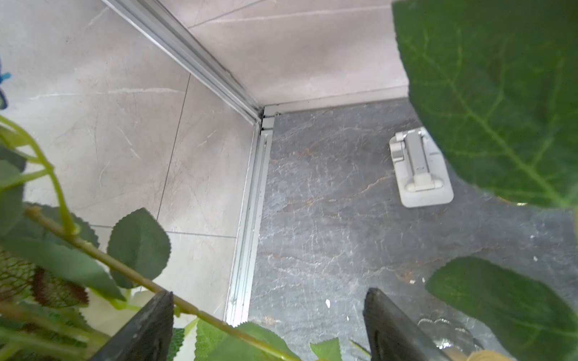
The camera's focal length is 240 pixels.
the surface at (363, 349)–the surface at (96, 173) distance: 43.7 centimeters
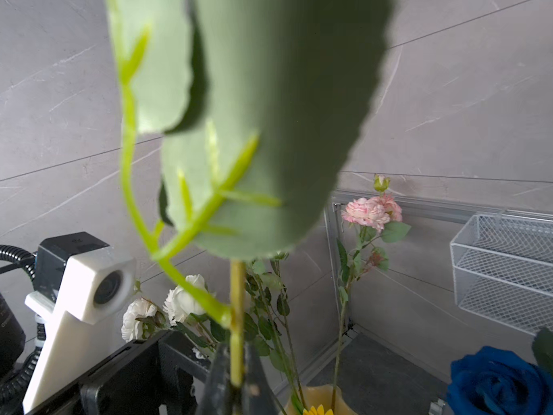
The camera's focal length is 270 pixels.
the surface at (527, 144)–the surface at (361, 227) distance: 27.8 centimeters
